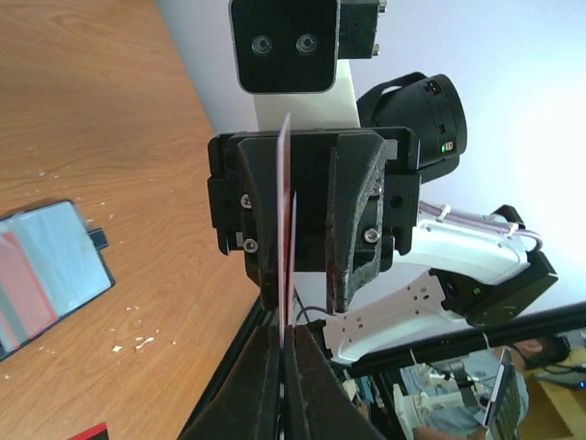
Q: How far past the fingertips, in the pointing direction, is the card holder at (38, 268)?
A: 20.0 centimeters along the approach axis.
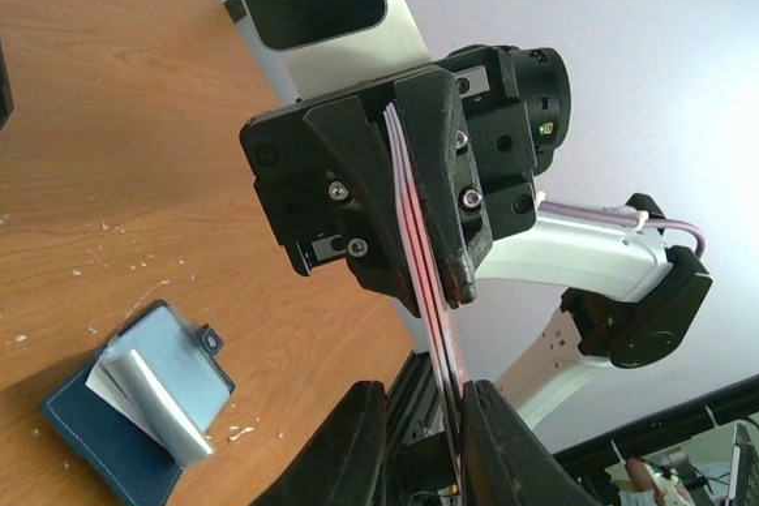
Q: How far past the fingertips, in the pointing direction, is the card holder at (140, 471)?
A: 15.6 centimeters along the approach axis.
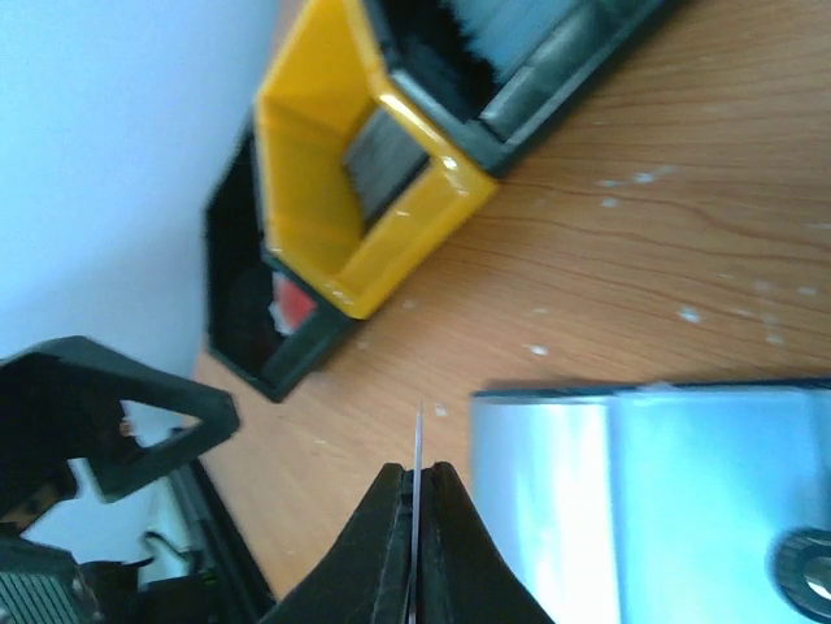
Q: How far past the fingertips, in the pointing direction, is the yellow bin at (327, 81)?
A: 30.9 centimeters along the approach axis.
